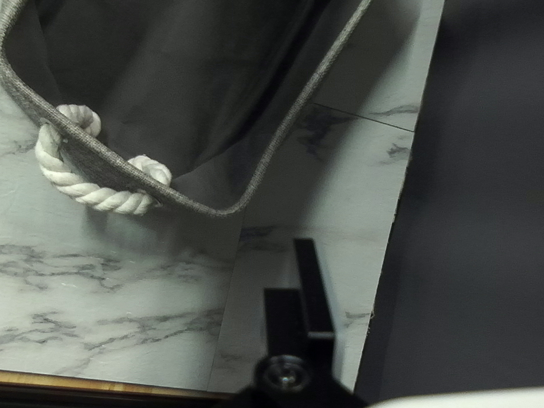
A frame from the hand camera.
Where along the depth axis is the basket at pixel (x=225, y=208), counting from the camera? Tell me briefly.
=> The basket at pixel (x=225, y=208) has a depth from the camera of 44 cm.
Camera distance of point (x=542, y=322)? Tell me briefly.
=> In this image, the depth of point (x=542, y=322) is roughly 49 cm.
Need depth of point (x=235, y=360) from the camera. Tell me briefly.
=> Point (x=235, y=360) sits 56 cm from the camera.
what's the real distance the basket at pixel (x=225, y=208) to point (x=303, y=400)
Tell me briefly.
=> Measured point to point, the basket at pixel (x=225, y=208) and point (x=303, y=400) are 34 cm apart.
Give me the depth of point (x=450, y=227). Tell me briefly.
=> Point (x=450, y=227) has a depth from the camera of 59 cm.
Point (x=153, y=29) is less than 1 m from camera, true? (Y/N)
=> Y
